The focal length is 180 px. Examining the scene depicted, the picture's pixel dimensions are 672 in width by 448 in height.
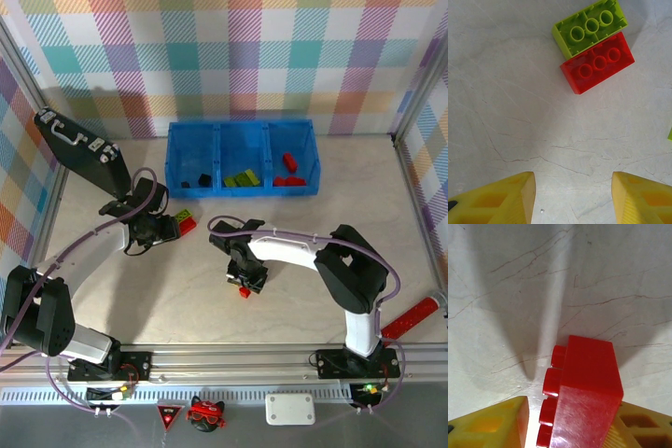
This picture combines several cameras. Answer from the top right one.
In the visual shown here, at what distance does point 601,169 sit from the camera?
0.669ft

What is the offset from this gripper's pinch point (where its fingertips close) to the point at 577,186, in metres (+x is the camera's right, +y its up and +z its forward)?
(0.013, -0.047, 0.108)

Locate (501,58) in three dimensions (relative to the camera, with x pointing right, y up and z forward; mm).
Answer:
(-54, 50, 172)

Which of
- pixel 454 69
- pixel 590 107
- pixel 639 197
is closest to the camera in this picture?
pixel 639 197

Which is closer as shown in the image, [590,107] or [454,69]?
[454,69]

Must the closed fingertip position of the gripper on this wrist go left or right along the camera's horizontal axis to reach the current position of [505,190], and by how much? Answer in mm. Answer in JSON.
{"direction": "left", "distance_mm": 28}

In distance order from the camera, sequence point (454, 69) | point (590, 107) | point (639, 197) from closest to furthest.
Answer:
point (639, 197) < point (454, 69) < point (590, 107)

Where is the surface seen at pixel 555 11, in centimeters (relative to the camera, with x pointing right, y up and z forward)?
(-0.4, 9.6, 17.6)

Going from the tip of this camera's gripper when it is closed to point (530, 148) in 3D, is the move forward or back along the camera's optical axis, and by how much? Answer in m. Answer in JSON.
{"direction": "forward", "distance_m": 0.094}

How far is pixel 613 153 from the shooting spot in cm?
20.4

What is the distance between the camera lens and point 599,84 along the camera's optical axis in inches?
7.57

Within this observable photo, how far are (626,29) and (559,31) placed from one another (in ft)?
0.256

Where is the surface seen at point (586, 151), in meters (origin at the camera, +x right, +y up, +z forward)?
(0.029, -0.043, 0.198)

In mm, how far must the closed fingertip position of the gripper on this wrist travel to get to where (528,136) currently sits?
101

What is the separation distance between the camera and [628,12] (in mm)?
189

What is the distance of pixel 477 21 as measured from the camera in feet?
0.542

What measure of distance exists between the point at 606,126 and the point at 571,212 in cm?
10.5

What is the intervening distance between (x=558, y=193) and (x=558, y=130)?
0.228 feet

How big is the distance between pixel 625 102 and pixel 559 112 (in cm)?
7.5

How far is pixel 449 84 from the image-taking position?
167 millimetres

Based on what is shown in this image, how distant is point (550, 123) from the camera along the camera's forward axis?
187 millimetres

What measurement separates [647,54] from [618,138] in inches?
3.95

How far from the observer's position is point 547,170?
193 millimetres

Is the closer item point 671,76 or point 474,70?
point 474,70

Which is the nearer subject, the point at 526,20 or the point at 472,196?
the point at 472,196

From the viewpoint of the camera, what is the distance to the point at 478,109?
174mm

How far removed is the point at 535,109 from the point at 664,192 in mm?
137
